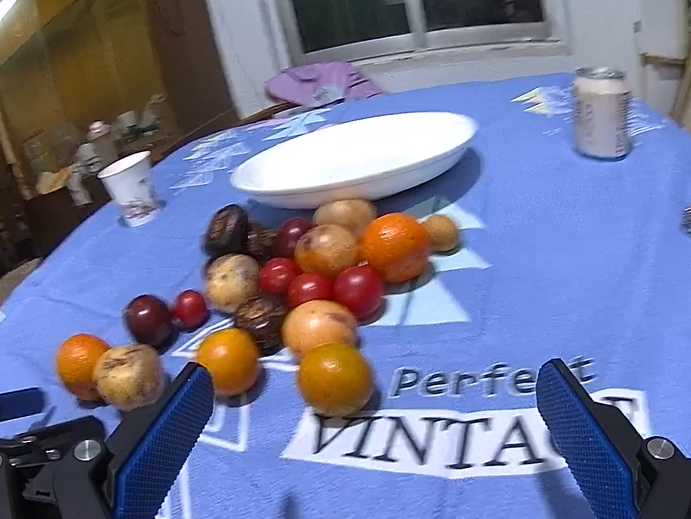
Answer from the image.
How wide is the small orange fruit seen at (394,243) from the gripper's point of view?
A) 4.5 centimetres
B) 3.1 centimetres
A

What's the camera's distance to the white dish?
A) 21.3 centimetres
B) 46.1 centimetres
B

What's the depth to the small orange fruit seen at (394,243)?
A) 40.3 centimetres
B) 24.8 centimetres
B

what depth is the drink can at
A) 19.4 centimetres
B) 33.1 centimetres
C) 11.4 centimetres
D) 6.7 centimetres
B

